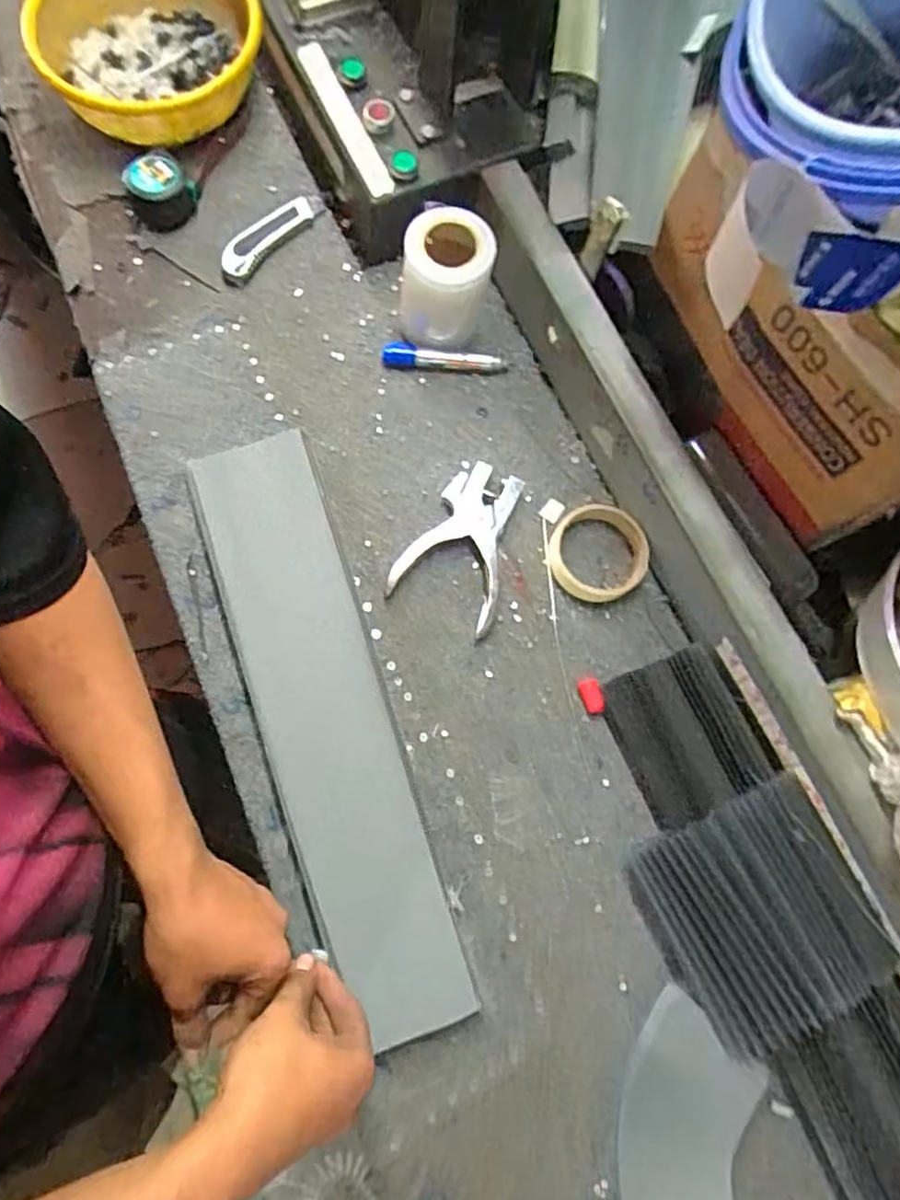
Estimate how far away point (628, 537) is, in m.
0.585
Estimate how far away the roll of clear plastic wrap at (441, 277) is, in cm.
62.3
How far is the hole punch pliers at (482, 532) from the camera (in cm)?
59.9
